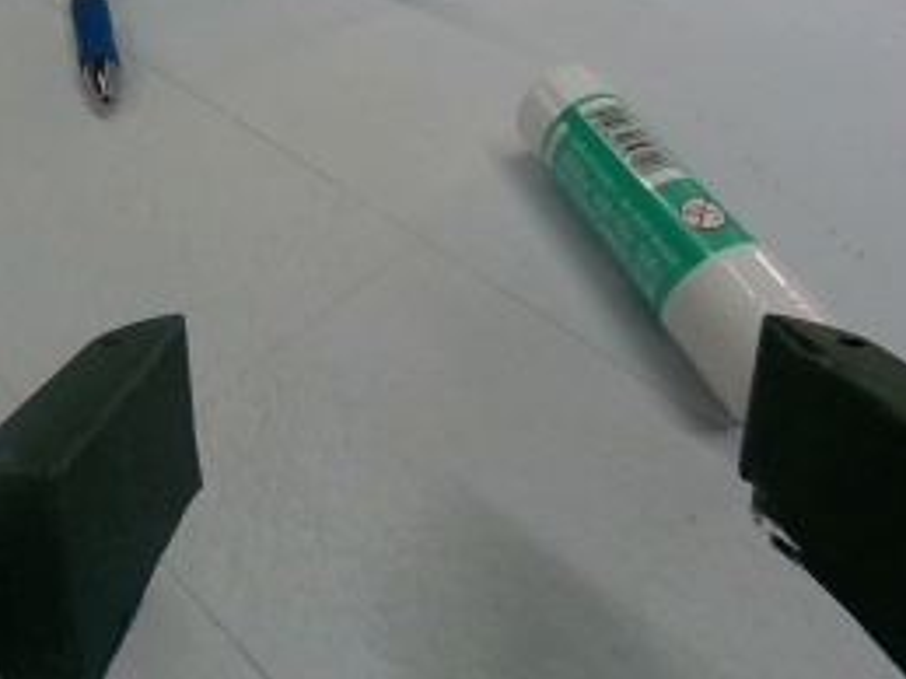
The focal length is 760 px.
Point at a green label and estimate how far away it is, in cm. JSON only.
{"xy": [655, 215], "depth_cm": 16.1}
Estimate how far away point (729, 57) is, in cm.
24.5
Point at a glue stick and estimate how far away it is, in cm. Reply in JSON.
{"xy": [715, 281], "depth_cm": 14.9}
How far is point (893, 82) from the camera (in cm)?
23.9
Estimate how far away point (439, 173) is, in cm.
20.4
